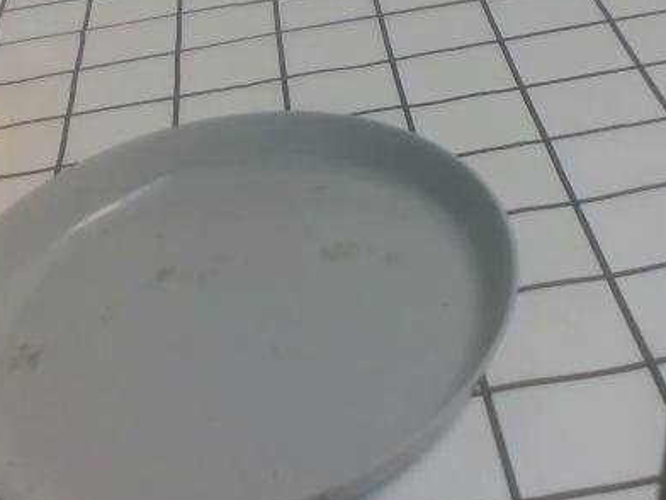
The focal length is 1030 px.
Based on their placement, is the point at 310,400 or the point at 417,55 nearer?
the point at 310,400

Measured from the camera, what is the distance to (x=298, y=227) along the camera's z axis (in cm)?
37.2

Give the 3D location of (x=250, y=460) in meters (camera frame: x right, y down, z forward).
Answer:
(-0.024, 0.060, 0.293)

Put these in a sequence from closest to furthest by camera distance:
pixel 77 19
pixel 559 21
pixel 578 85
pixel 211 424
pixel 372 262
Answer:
pixel 211 424, pixel 372 262, pixel 578 85, pixel 559 21, pixel 77 19

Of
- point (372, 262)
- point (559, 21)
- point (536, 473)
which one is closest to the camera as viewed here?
point (536, 473)

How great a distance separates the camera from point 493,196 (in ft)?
1.131

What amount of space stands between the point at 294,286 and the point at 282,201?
4.8cm

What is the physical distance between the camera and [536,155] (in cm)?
38.6

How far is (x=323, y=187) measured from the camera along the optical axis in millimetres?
387

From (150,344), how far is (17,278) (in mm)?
65

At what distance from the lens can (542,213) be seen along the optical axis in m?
0.359

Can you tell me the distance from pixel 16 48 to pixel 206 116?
13.5 centimetres

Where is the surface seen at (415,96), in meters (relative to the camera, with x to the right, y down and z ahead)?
(0.034, -0.064, 0.431)

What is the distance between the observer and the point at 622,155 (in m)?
0.377

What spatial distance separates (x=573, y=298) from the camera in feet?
1.065

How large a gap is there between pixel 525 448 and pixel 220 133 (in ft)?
0.607

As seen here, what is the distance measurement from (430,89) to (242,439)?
0.192 meters

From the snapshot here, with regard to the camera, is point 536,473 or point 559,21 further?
point 559,21

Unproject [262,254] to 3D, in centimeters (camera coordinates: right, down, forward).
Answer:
(-2.5, 0.2, 36.4)

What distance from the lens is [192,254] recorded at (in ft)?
1.214

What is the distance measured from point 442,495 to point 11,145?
0.873 ft

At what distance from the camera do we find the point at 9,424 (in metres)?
0.320

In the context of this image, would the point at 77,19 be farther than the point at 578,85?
Yes
